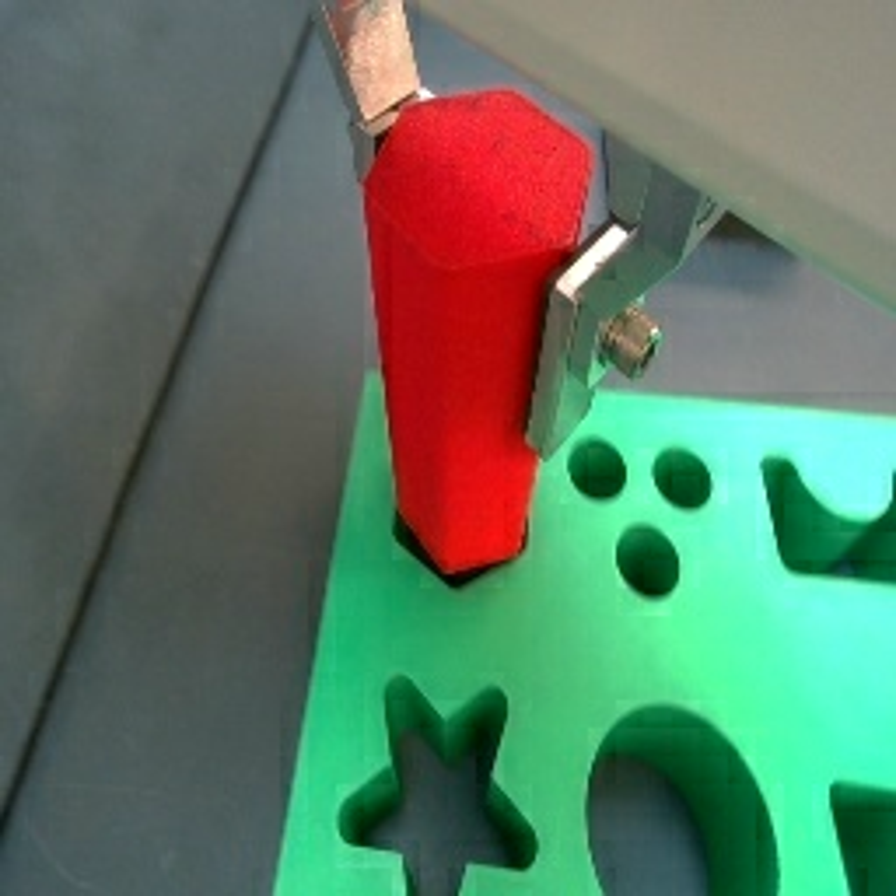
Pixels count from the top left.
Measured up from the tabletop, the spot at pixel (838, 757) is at 4.9 cm.
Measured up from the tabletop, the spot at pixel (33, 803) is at 0.0 cm.
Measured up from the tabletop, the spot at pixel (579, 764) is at 4.9 cm.
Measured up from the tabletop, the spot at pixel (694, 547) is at 4.9 cm.
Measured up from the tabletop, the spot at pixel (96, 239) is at 4.6 cm.
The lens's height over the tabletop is 22.2 cm.
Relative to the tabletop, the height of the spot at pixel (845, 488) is 4.9 cm.
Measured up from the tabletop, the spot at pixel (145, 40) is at 6.5 cm.
